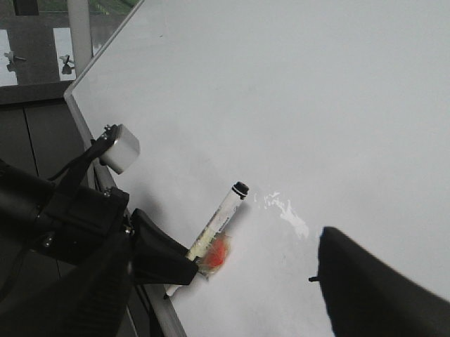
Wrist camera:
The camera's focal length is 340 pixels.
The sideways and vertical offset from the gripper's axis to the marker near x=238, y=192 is 1.2cm right and 7.0cm down.
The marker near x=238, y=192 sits 20.5cm from the gripper's fingertips.
